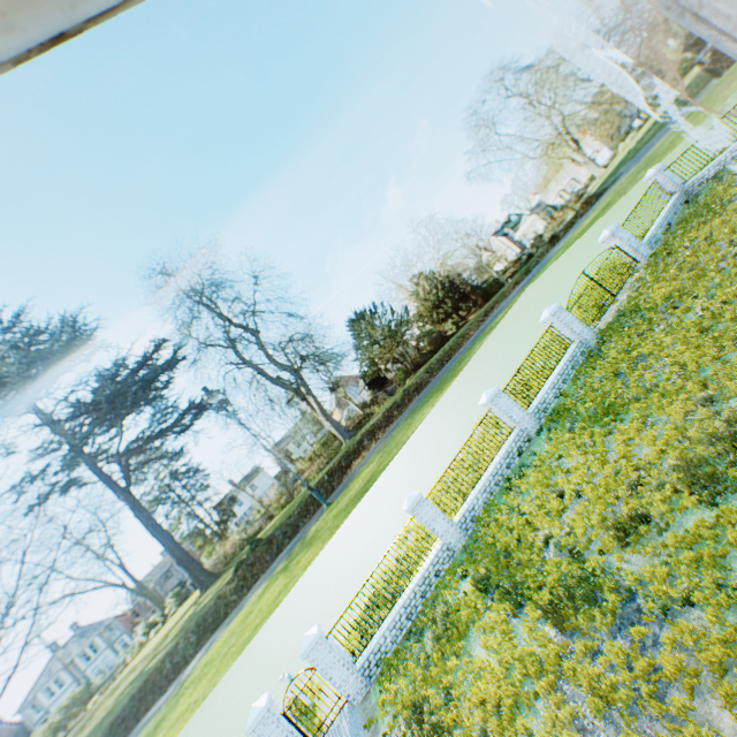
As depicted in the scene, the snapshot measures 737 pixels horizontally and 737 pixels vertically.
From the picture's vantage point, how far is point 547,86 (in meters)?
49.9

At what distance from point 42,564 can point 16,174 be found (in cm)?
5313

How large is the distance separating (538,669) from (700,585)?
126 inches

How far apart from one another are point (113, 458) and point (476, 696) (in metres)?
67.3

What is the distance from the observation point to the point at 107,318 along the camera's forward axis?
57250mm

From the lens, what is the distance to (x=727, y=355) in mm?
8578

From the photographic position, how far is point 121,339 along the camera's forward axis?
58812 mm

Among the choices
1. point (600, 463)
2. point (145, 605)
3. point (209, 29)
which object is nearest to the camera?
point (600, 463)

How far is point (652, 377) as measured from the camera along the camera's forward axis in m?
9.71

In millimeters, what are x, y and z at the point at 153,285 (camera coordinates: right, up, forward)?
(-34459, 13396, 59125)

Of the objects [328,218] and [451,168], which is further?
[328,218]

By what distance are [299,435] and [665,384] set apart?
63854 millimetres

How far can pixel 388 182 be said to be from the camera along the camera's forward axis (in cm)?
5975

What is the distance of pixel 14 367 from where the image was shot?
52062 mm

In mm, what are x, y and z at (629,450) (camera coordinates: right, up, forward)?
(6420, -2027, 9070)

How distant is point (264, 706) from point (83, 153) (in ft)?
215

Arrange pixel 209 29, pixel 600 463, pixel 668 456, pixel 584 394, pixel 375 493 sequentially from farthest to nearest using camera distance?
pixel 209 29, pixel 375 493, pixel 584 394, pixel 600 463, pixel 668 456

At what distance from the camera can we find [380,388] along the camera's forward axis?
69.4m

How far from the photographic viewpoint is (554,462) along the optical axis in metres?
11.5

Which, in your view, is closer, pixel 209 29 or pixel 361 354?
pixel 209 29

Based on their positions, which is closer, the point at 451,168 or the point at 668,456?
the point at 668,456

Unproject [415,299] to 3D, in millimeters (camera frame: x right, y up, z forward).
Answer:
(8432, 12388, 66625)

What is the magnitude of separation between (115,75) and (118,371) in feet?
133
